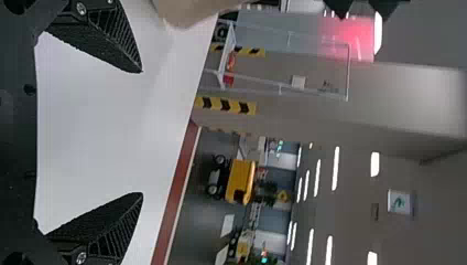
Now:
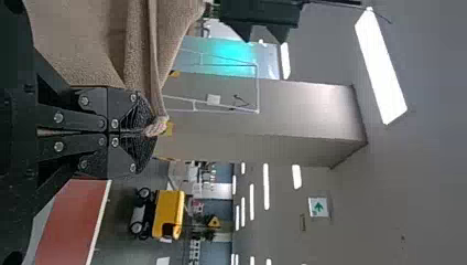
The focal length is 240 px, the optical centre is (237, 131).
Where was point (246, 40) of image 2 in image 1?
[342, 18]
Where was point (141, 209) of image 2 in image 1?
[216, 173]
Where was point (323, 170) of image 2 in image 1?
[411, 164]
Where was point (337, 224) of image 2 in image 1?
[420, 224]
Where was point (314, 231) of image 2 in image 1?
[390, 224]
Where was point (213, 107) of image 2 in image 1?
[298, 93]
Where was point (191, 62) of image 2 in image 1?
[277, 40]
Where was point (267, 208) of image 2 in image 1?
[334, 188]
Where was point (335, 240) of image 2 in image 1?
[415, 240]
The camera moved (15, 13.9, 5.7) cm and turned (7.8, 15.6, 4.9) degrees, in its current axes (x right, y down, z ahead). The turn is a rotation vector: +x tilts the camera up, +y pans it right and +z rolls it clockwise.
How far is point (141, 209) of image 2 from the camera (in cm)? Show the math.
Same point in image 1: (216, 173)
Lens distortion: small
Without the rotation = (216, 173) rotated by (-7.8, -15.6, -4.9) degrees = (150, 217)
Disparity in x = 150 - 141 = 9 px, too small to triangulate
Depth ≈ 416.7 cm
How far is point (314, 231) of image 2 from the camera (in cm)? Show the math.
Same point in image 1: (390, 224)
Lens distortion: small
Without the rotation = (390, 224) rotated by (-7.8, -15.6, -4.9) degrees = (323, 239)
Disparity in x = 323 - 314 = 9 px, too small to triangulate
Depth ≈ 341.0 cm
